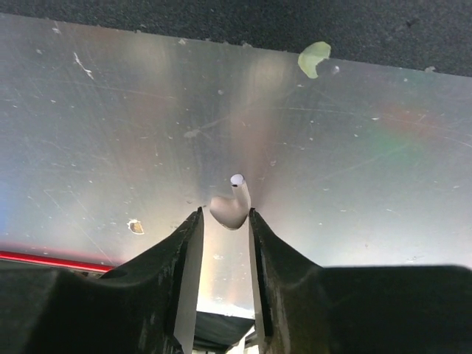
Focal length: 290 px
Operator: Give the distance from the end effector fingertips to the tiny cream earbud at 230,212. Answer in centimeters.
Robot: 1.1
